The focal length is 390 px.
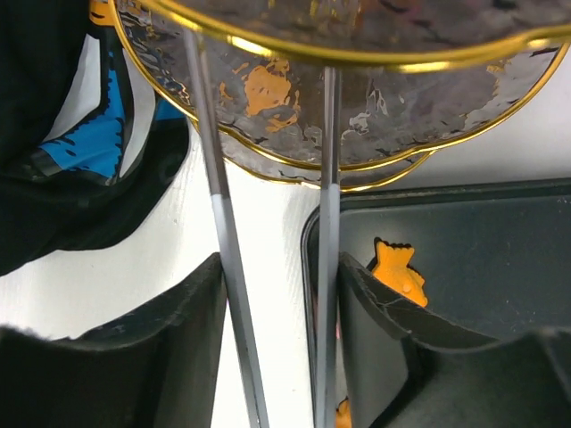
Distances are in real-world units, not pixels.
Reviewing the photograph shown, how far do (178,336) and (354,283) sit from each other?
0.05m

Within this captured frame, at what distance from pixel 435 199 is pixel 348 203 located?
0.06 m

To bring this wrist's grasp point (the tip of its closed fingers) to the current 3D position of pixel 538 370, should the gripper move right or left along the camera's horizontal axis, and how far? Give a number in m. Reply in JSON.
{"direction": "right", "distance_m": 0.025}

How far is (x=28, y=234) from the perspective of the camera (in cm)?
26.0

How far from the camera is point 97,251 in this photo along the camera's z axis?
0.31 metres

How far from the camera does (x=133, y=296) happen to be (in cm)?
31.7

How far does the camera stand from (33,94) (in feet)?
0.69

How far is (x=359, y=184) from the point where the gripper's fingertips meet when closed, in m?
0.13

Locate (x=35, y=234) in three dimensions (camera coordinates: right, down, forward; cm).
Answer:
(-17.3, 1.4, 26.4)

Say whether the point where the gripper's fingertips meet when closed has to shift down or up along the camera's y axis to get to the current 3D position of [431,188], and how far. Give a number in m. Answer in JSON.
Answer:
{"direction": "up", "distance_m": 0.035}

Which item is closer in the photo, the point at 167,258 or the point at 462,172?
the point at 462,172

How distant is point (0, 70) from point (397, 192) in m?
0.25

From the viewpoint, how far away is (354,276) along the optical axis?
11.3 cm

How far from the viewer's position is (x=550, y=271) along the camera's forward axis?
0.952ft

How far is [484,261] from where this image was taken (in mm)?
293

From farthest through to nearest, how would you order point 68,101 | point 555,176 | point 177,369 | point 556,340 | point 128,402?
1. point 555,176
2. point 68,101
3. point 177,369
4. point 128,402
5. point 556,340

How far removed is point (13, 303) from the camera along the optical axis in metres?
0.33

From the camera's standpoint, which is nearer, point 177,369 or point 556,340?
point 556,340

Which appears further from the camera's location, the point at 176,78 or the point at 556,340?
the point at 176,78

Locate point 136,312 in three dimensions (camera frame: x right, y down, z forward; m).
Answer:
(-0.034, 0.023, 0.089)

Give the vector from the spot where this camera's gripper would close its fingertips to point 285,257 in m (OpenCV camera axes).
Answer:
(0.002, 0.017, 0.154)

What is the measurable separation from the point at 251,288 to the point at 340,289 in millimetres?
187

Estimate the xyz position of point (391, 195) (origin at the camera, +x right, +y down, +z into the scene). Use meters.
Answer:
(0.075, -0.013, 0.272)

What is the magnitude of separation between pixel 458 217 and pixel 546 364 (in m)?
0.28

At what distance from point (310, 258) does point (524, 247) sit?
0.16 m

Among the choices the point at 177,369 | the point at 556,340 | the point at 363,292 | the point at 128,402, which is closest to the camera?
the point at 556,340

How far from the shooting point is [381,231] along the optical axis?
29.4 centimetres
